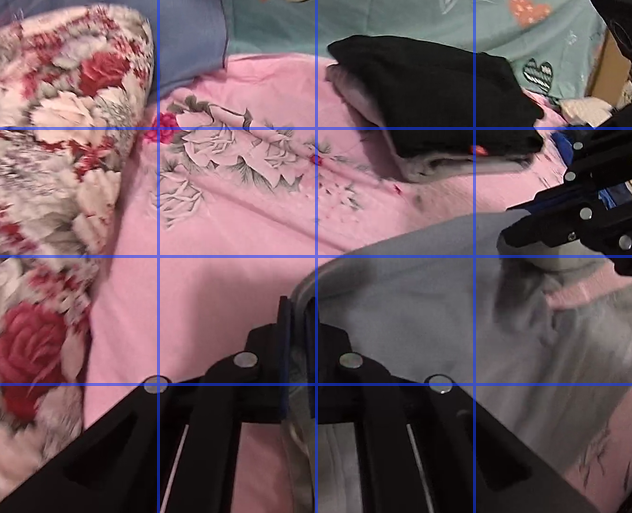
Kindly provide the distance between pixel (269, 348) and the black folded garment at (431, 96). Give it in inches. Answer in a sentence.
I get 10.8 inches.
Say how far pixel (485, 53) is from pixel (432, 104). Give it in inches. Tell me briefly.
Looks like 8.6 inches.
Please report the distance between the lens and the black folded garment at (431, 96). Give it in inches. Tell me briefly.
9.5 inches, roughly.
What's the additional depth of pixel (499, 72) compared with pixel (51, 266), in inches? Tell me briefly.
Something like 6.1 inches.
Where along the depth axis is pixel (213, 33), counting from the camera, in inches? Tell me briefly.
Approximately 11.9 inches.
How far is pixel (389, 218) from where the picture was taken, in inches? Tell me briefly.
Roughly 10.6 inches from the viewpoint.
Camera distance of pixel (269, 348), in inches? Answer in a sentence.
Its depth is about 3.6 inches.
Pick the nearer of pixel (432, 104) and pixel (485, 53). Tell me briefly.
pixel (432, 104)
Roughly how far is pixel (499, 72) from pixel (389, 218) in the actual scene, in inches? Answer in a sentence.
They're about 11.6 inches apart.
